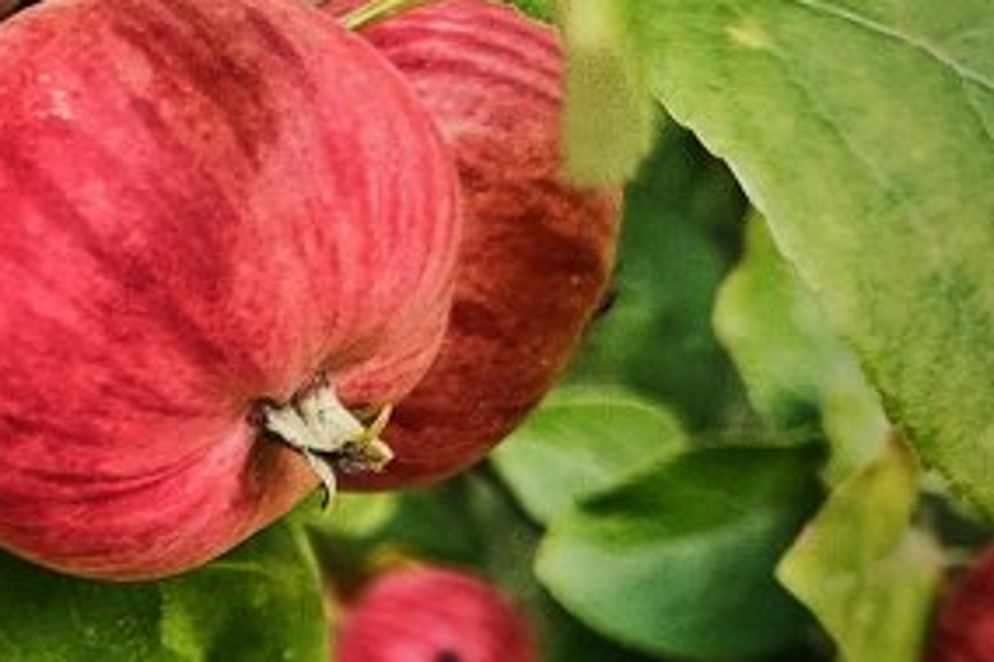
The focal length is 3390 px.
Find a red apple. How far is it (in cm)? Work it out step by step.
Location: (498, 225)
Edges: (488, 1), (491, 450)
Apparent span = √((491 − 488)² + (450 − 1)²) = 449 px
Actual span ≈ 4.3 cm
Depth = focal length × actual span ÷ apparent span = 3390 × 4.3 ÷ 449 = 32.5 cm
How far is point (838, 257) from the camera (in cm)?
29.7
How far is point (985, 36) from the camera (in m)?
0.298
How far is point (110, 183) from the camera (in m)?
0.276
